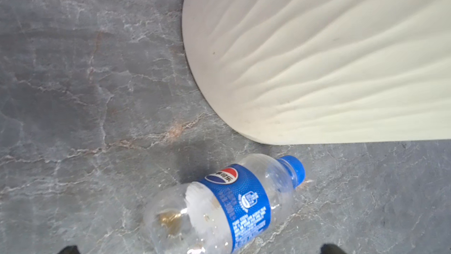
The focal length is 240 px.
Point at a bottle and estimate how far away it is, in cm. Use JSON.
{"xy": [204, 217], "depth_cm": 16.0}
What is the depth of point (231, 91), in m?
0.201
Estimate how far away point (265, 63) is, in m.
0.157
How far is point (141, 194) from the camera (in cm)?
19.9
